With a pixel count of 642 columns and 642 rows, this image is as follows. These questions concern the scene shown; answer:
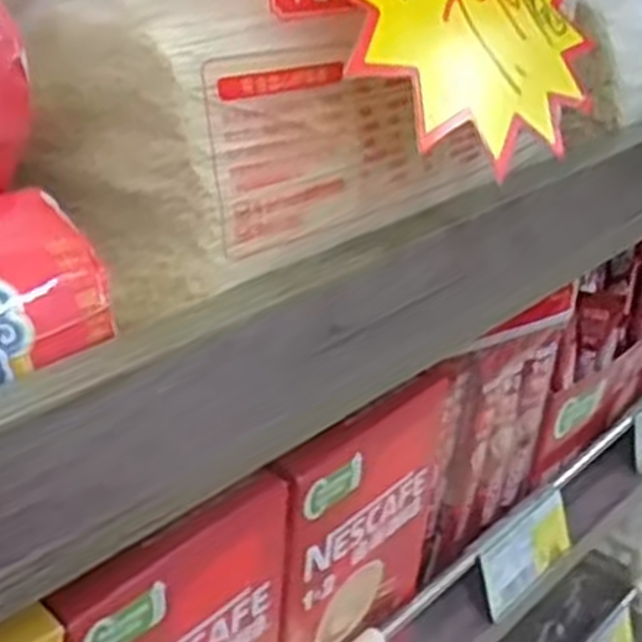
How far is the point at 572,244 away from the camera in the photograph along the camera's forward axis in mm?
458

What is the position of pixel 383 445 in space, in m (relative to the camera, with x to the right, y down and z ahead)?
(0.025, 0.050, 0.423)

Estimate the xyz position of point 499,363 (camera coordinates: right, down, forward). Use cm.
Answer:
(8.7, 2.1, 51.2)

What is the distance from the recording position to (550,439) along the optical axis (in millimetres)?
587

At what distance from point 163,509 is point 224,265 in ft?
0.23

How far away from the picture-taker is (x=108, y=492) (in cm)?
27.0

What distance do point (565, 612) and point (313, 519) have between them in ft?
1.71

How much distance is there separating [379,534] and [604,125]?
8.73 inches

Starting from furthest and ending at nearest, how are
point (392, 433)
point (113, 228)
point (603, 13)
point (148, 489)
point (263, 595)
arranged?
point (603, 13) → point (392, 433) → point (263, 595) → point (113, 228) → point (148, 489)

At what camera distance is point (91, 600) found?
0.31 meters

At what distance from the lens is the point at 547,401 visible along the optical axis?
0.57 meters

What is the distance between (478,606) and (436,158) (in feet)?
0.91

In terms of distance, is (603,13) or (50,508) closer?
(50,508)

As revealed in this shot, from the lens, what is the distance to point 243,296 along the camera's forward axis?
30.4 centimetres

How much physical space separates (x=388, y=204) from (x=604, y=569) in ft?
2.13

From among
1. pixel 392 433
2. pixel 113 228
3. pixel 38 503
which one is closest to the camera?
pixel 38 503

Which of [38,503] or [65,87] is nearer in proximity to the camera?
[38,503]

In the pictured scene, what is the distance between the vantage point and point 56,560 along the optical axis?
0.27 metres

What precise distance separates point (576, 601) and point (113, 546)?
657 millimetres

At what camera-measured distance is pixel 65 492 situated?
0.846 ft

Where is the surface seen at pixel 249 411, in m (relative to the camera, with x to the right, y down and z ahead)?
(-0.021, 0.027, 0.312)

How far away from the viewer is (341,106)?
12.82 inches

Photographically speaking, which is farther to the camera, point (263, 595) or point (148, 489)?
point (263, 595)
